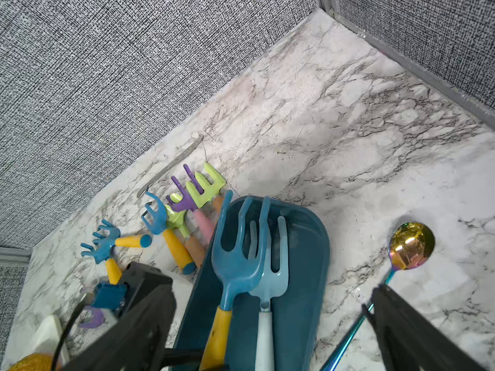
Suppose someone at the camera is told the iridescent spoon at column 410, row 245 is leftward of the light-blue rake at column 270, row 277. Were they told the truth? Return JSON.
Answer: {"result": "no"}
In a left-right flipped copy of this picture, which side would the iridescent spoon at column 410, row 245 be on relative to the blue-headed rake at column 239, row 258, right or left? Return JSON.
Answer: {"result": "left"}
